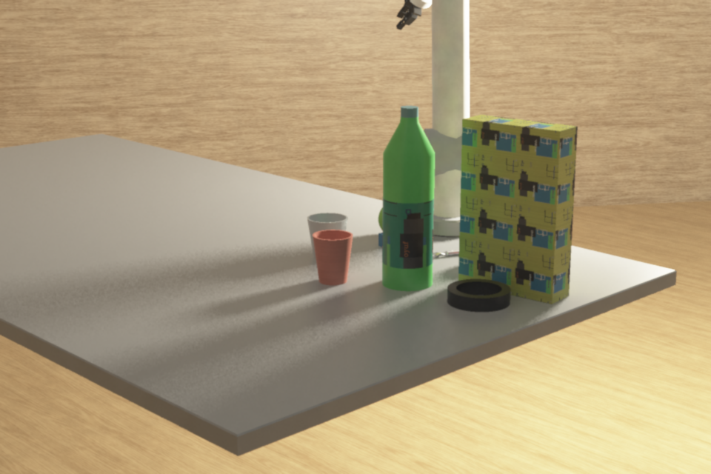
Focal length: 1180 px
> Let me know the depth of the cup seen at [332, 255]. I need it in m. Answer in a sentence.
Measured from the camera, the cup seen at [332, 255] is 2.03 m away.
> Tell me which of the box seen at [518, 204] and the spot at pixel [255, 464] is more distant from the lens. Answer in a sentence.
Of the box seen at [518, 204] and the spot at pixel [255, 464], the more distant from the viewpoint is the spot at pixel [255, 464].
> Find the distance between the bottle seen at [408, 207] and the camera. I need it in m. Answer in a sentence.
The estimated depth of the bottle seen at [408, 207] from the camera is 1.98 m.
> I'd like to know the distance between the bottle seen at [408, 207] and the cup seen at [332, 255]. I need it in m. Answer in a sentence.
Going straight from the bottle seen at [408, 207] to the cup seen at [332, 255] covers 0.16 m.
